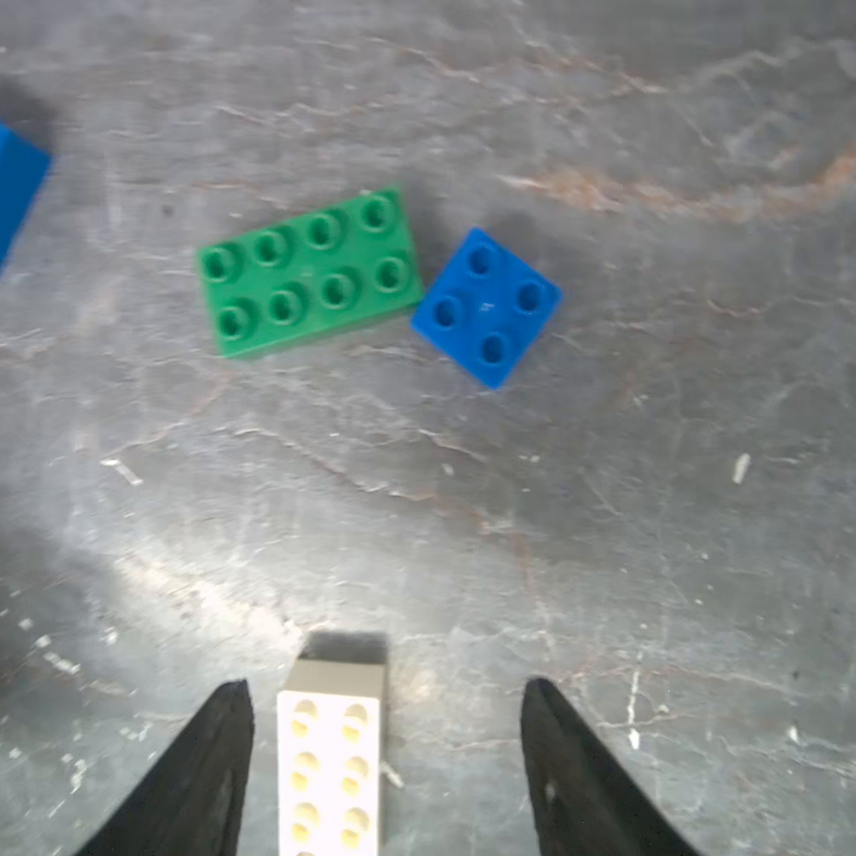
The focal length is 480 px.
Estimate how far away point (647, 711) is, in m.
0.160
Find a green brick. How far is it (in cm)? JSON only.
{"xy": [312, 272], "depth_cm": 14.1}
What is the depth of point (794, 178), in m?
0.144
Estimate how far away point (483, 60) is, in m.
0.151
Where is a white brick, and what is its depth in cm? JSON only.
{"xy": [329, 770], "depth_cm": 15.1}
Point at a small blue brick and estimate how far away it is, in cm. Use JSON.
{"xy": [487, 306], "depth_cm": 13.6}
